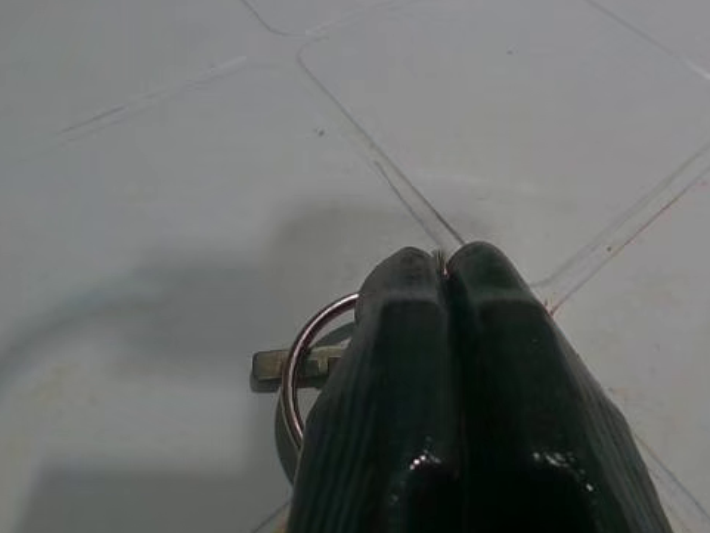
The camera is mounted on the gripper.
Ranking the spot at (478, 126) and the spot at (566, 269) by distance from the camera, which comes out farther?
The spot at (478, 126)
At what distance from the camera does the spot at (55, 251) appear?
Around 12.8cm
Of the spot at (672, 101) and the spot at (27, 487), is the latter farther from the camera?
No
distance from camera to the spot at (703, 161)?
Around 15.2cm
